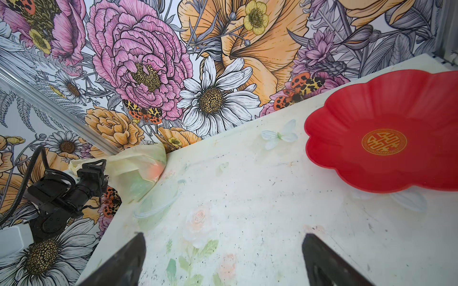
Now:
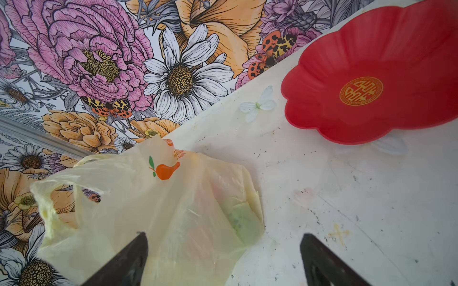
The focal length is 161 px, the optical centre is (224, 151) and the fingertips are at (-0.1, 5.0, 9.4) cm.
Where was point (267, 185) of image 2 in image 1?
[278, 214]
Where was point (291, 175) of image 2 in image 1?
[304, 209]
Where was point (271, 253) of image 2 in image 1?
[274, 284]
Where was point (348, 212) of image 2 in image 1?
[359, 260]
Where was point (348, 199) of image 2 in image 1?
[361, 246]
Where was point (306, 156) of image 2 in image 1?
[321, 193]
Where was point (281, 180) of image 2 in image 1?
[293, 212]
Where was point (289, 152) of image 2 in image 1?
[305, 187]
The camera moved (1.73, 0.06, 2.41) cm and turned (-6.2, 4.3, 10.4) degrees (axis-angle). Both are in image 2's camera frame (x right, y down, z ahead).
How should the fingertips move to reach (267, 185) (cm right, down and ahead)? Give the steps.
Same point in image 1: (278, 214)
Lens distortion: small
Corrected for the turn = (278, 214) rotated by (6.2, -4.3, -10.4) degrees = (272, 185)
Parallax in x = 272 − 267 = 5 px, too small to triangulate
Depth by eye ≈ 32.2 cm
Right of the camera ≈ 8.6 cm
Down from the camera ≈ 6.4 cm
From the fingertips = (right, down, depth) − fingertips = (8.6, 6.4, 32.2) − (-0.1, 5.0, 9.4) = (8.7, 1.4, 22.8) cm
Between the fingers? no
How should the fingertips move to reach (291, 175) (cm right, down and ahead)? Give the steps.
Same point in image 1: (304, 209)
Lens distortion: small
Corrected for the turn = (304, 209) rotated by (6.2, -4.3, -10.4) degrees = (295, 175)
Parallax in x = 295 − 291 = 4 px, too small to triangulate
Depth by eye ≈ 30.2 cm
Right of the camera ≈ 12.7 cm
Down from the camera ≈ 4.3 cm
From the fingertips = (right, down, depth) − fingertips = (12.7, 4.3, 30.2) − (-0.1, 5.0, 9.4) = (12.8, -0.7, 20.8) cm
Between the fingers? no
